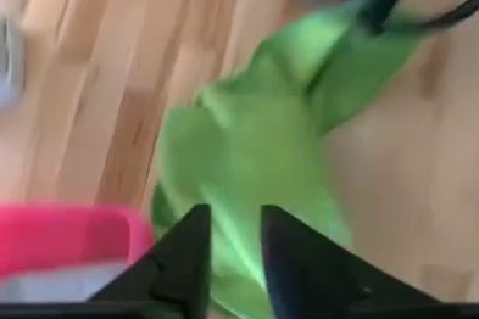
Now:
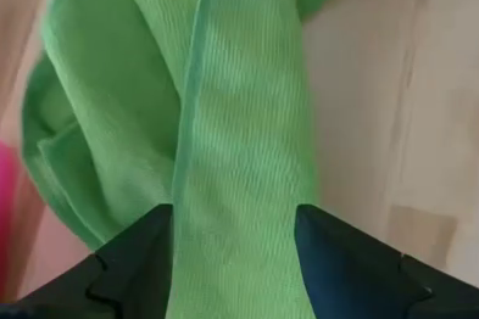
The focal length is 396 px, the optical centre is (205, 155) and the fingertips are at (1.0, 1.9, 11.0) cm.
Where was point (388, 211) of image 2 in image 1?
[421, 266]
